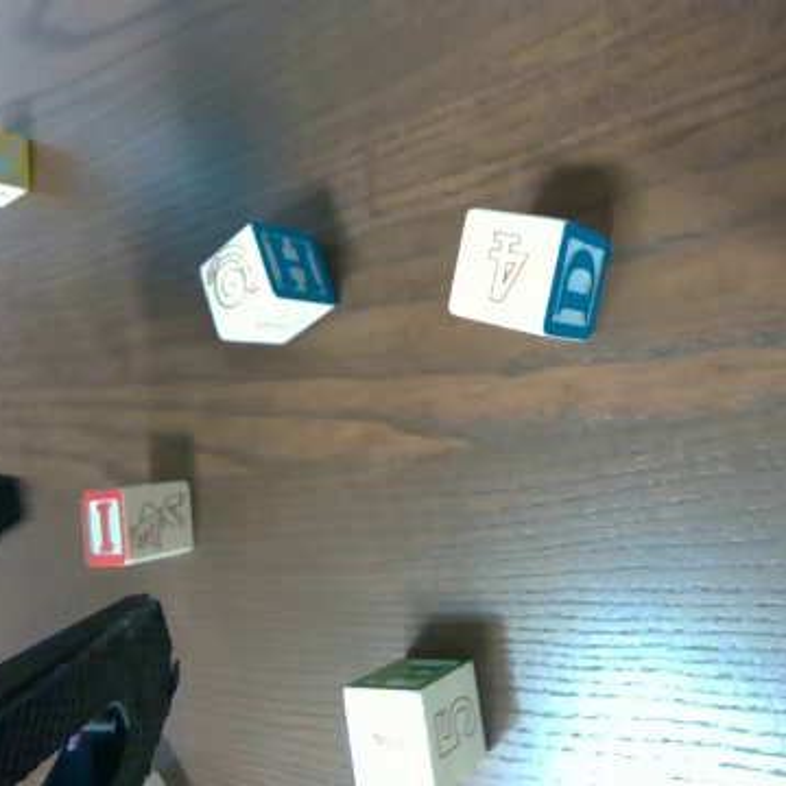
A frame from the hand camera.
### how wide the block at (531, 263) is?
1.1 inches wide.

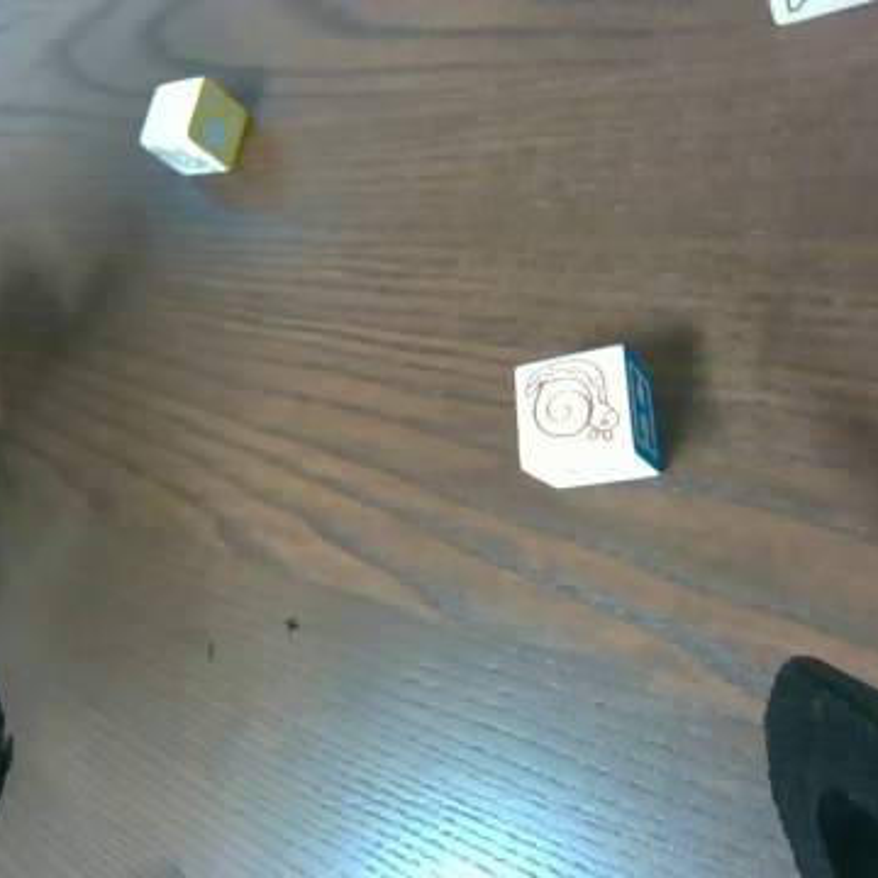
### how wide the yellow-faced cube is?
1.6 inches wide.

